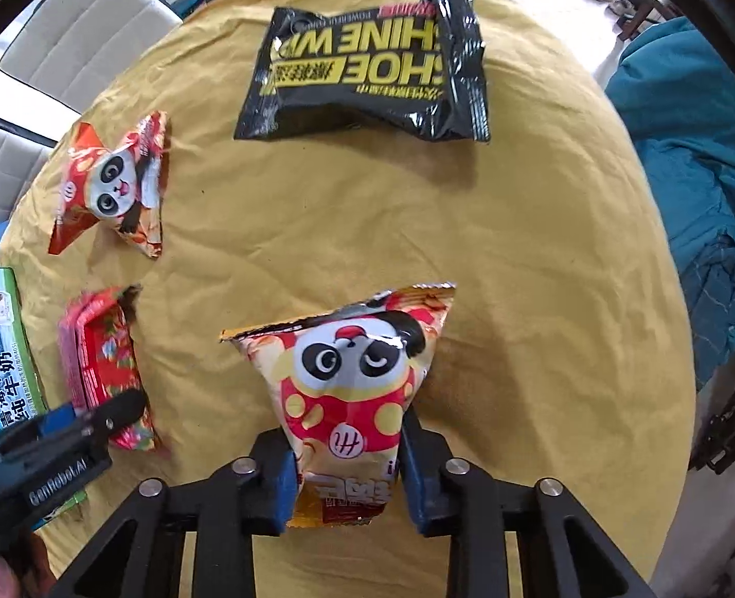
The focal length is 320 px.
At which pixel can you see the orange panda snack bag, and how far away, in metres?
[113, 185], 0.126 metres

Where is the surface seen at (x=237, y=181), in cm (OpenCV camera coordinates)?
(-6.6, -6.2, 14.7)

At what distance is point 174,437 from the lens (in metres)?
0.15

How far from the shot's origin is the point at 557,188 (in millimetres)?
120

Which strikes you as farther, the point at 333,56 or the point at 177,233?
the point at 177,233

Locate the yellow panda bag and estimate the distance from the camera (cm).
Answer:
(352, 387), 8.2 cm

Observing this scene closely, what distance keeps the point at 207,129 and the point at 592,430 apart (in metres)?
0.26

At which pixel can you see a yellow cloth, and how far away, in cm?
(455,221), 12.7 cm

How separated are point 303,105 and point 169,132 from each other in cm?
10.4

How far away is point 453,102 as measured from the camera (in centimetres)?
10.6

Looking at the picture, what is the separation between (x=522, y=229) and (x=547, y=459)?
10.6cm

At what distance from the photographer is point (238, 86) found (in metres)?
0.15

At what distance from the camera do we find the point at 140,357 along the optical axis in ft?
0.50

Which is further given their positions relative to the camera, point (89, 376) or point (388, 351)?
point (89, 376)

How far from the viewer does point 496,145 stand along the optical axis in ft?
0.41

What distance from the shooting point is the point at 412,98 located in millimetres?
111

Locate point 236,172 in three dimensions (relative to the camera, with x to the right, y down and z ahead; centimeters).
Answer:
(-6.7, -6.7, 14.7)

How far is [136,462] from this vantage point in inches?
5.90

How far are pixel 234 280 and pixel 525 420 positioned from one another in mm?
152

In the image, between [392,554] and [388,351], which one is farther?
[392,554]
